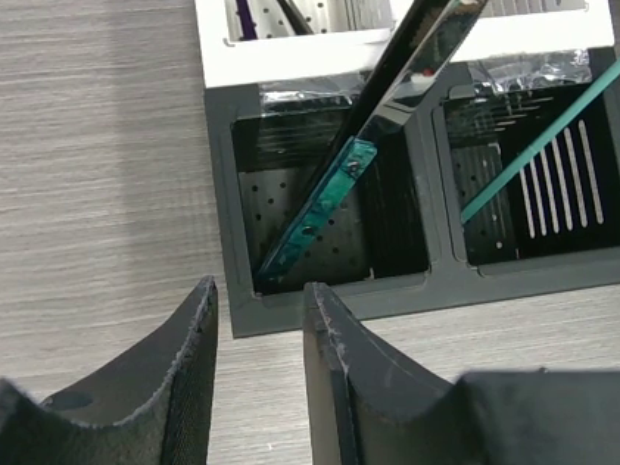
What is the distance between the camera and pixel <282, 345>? approx. 0.364 meters
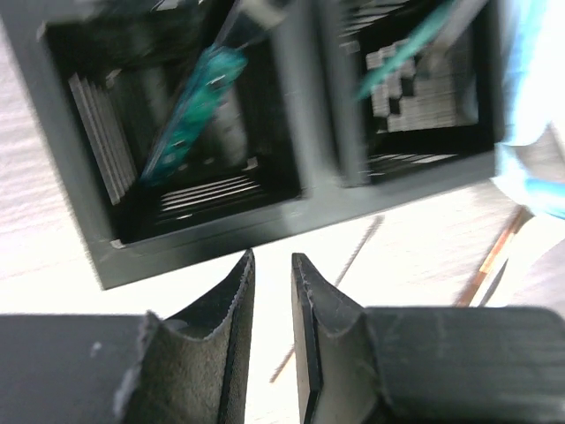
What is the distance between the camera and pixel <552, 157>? approx. 0.352 meters
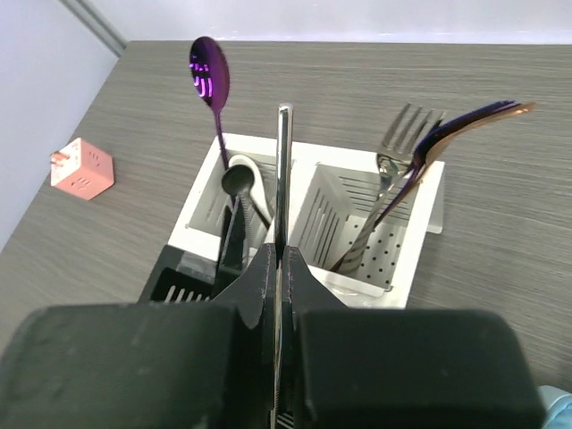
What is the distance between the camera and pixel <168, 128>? approx. 0.540 meters
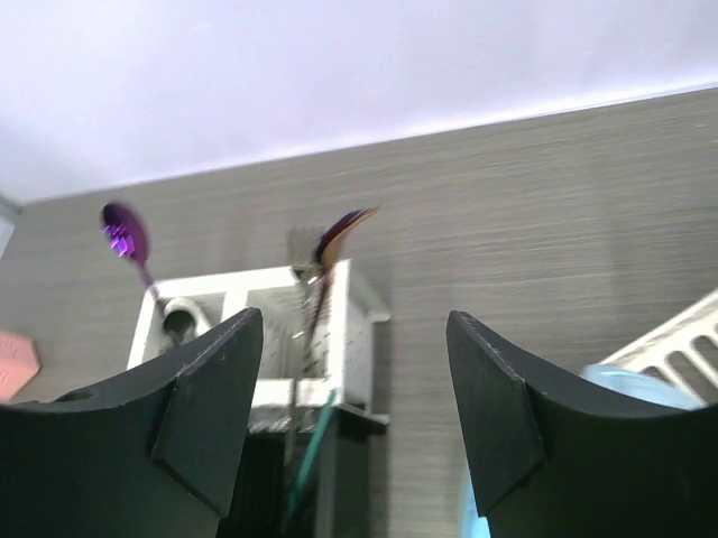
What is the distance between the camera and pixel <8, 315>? approx. 0.622 meters
